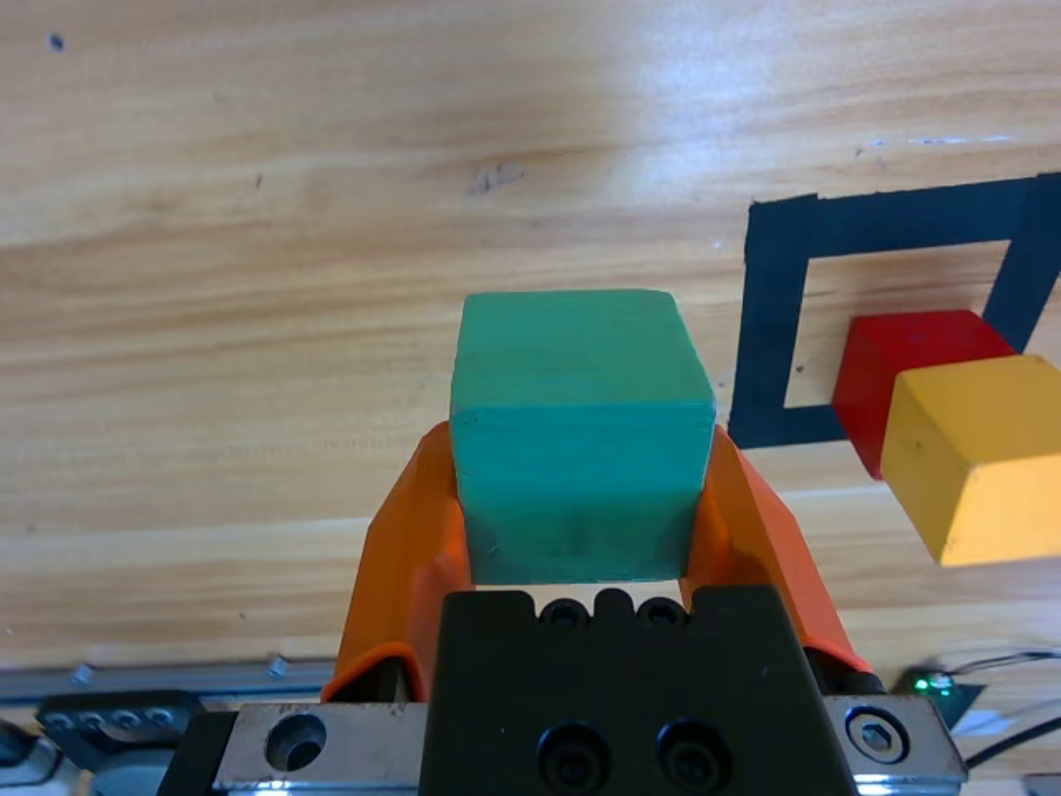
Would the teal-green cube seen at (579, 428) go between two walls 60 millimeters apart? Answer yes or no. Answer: Yes
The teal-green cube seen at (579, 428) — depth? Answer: About 10.0 centimeters
